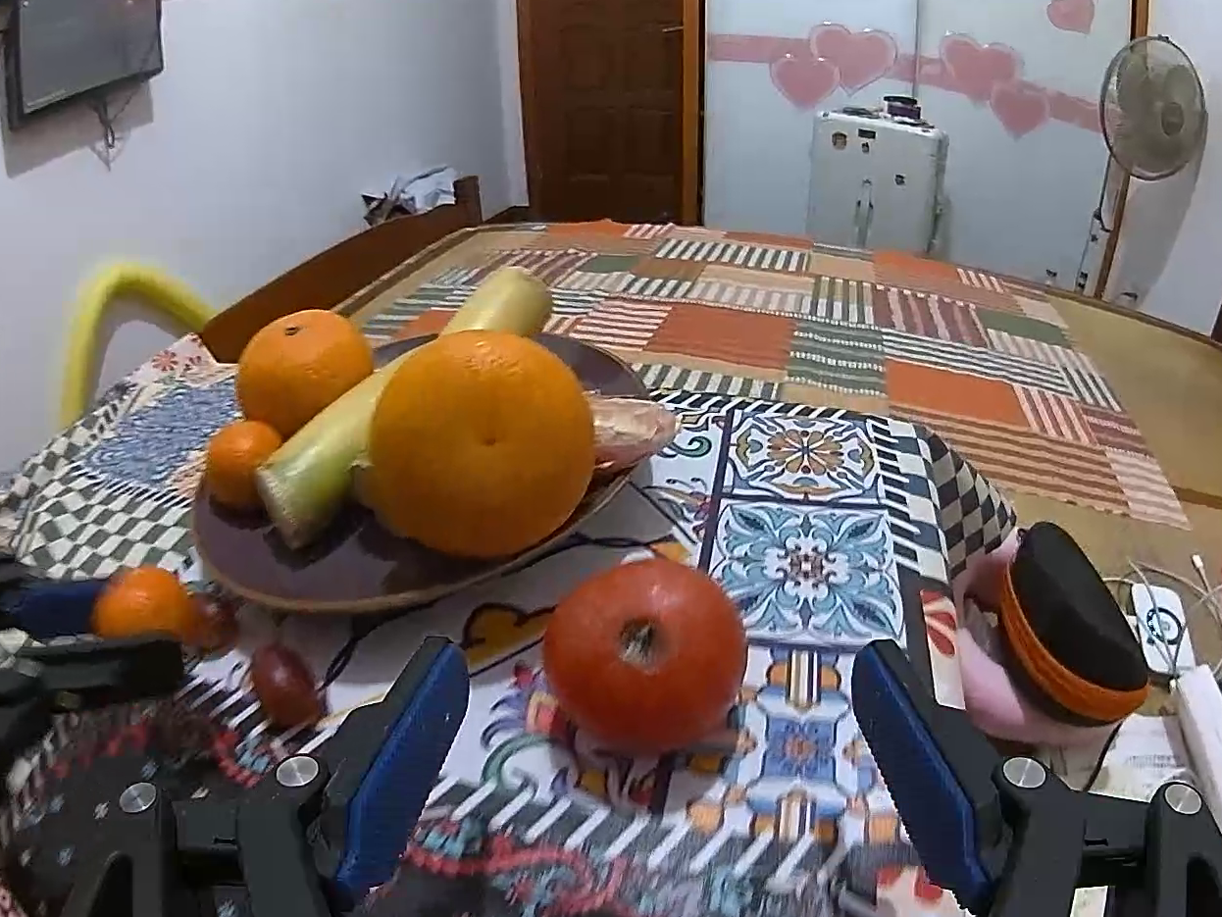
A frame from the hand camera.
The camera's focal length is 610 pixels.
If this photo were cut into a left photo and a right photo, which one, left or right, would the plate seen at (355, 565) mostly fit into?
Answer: left
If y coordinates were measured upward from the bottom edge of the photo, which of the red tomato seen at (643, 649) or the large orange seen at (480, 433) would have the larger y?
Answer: the large orange
